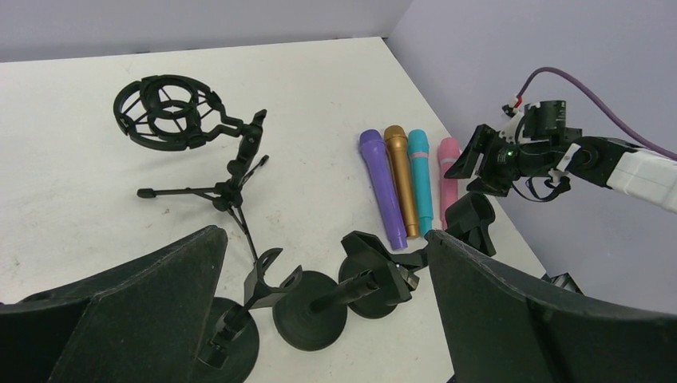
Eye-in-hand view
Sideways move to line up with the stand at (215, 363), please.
Roughly 99 mm left for the stand at (215, 363).
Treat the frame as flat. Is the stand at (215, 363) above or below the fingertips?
In the frame, the stand at (215, 363) is below the fingertips.
